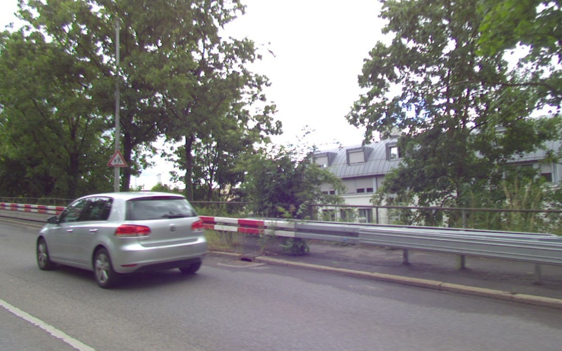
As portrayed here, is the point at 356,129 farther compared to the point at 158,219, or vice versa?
the point at 356,129

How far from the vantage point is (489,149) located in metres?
18.8

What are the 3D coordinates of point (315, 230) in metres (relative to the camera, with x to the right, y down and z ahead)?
(0.70, 1.09, 8.62)

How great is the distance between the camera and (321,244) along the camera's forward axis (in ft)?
34.1

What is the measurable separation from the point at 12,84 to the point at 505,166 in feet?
90.8

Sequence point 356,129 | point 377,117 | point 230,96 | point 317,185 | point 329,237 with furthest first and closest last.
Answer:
1. point 356,129
2. point 377,117
3. point 230,96
4. point 317,185
5. point 329,237

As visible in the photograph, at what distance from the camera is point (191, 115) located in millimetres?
19211

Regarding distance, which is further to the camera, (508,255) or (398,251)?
(398,251)

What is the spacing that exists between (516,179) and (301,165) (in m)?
11.5

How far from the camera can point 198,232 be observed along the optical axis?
18.9 ft

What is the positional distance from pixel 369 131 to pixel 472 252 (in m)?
14.4

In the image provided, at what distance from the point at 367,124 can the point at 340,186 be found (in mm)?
9040

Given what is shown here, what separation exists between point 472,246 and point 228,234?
3.68 metres

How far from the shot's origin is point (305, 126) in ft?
38.7

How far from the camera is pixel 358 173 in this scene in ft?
145

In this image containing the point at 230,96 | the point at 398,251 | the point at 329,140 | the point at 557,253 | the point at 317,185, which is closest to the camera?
the point at 557,253

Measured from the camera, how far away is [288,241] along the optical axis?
9138mm

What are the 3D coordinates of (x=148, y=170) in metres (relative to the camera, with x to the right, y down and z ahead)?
(-9.54, -0.38, 31.26)

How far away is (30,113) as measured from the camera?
79.8 ft

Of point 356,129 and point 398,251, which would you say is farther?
point 356,129

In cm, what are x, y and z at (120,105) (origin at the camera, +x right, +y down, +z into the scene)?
(-760, -324, 2060)

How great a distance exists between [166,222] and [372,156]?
40.5 metres

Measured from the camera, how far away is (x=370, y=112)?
2074 centimetres
